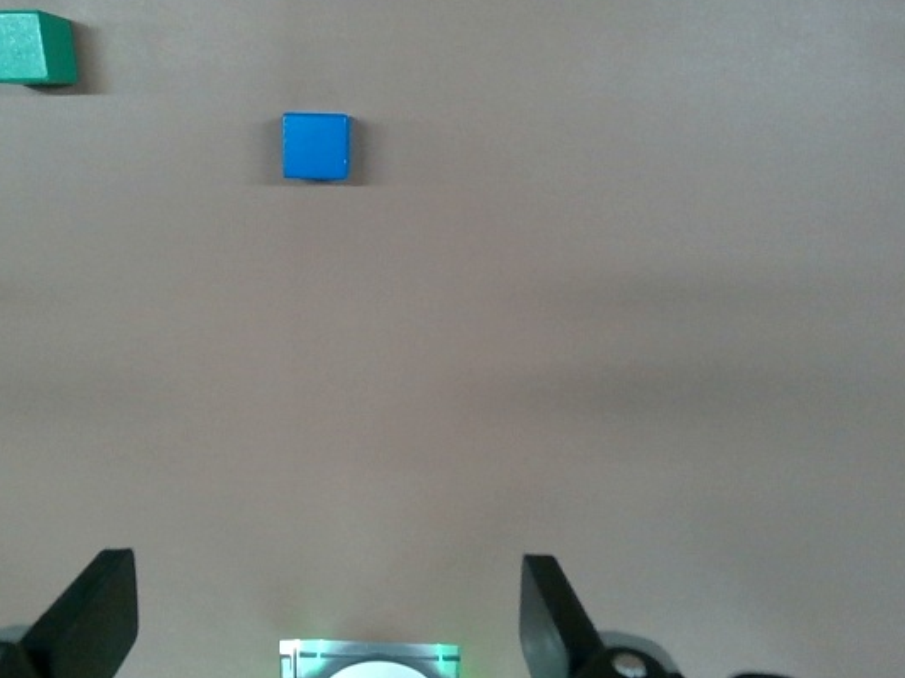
Operator check: the blue block left or right of TCP?
(A) right
(B) left
Answer:
(B) left
What's the along-axis gap between the gripper tips and the blue block?
(A) 71.1 cm
(B) 263.8 cm
(C) 137.0 cm
(D) 36.9 cm
Answer:
(D) 36.9 cm
Self-check: in my camera frame, up or down to aim at the blue block?
(A) down
(B) up
Answer:
(B) up
